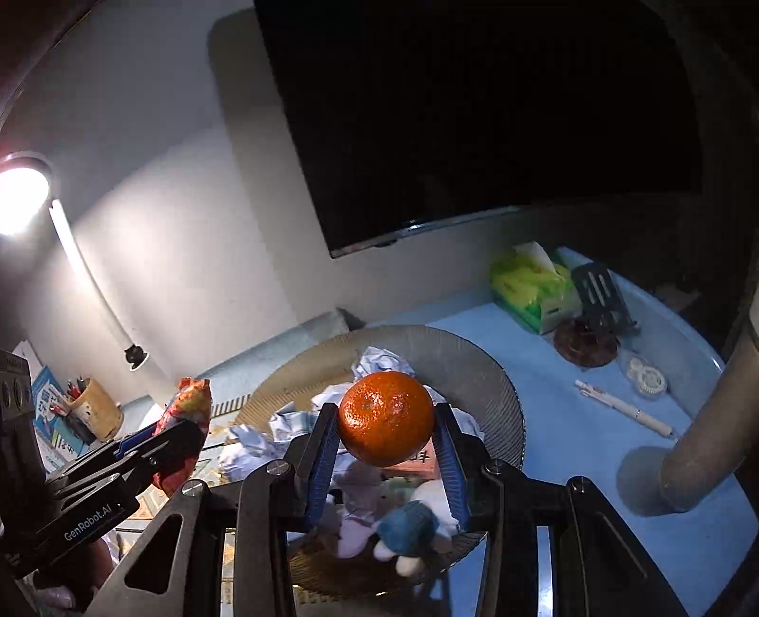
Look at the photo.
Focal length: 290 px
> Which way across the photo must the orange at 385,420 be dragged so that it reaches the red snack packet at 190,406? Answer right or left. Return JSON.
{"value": "left"}
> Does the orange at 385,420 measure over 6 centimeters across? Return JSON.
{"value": false}
